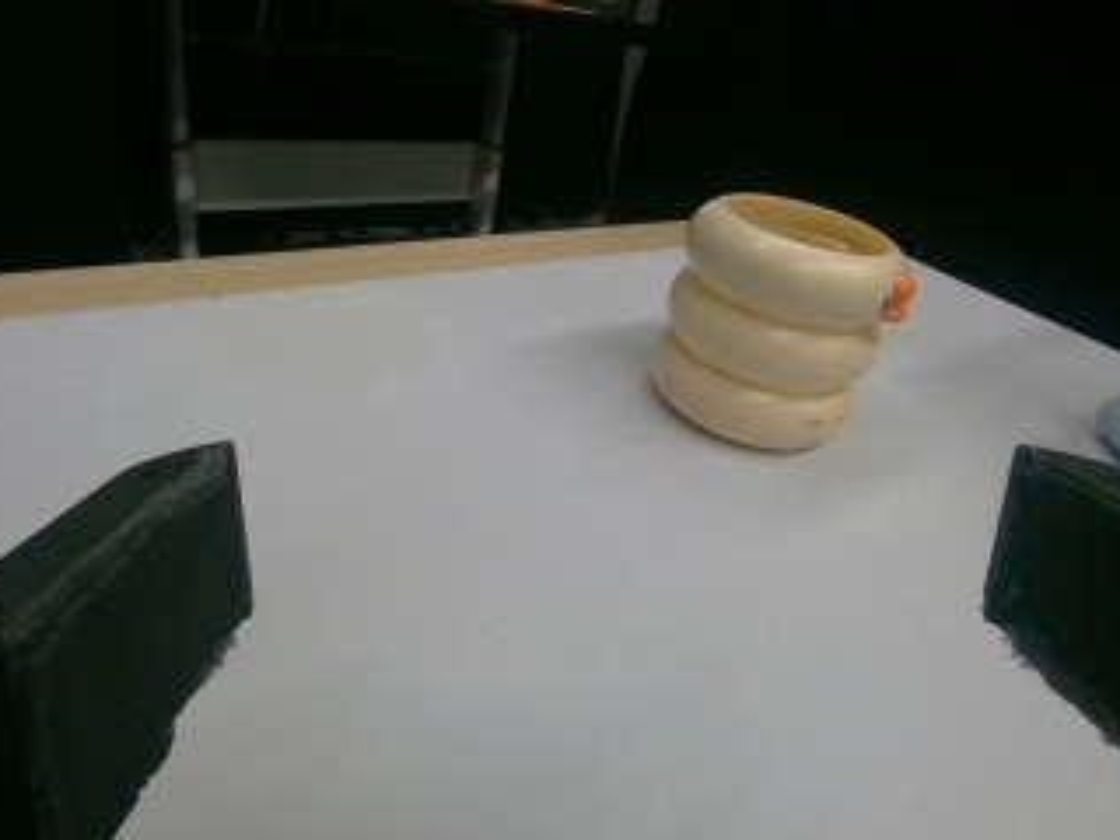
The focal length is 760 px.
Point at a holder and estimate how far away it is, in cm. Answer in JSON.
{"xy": [778, 323], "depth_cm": 32.9}
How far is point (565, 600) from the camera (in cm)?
26.3
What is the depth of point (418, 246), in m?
0.556
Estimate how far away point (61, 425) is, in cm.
29.2
